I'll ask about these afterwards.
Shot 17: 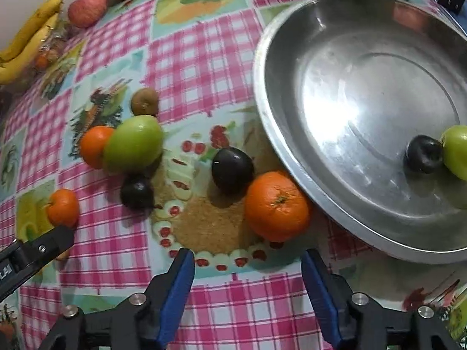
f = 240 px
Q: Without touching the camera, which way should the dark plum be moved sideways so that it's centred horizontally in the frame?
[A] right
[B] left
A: B
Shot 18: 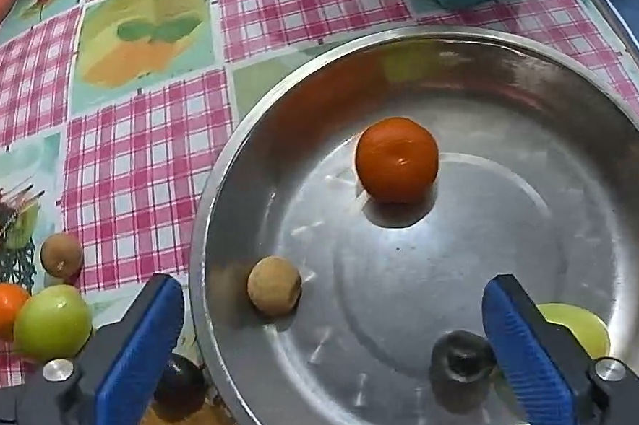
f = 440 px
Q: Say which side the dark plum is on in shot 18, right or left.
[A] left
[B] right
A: A
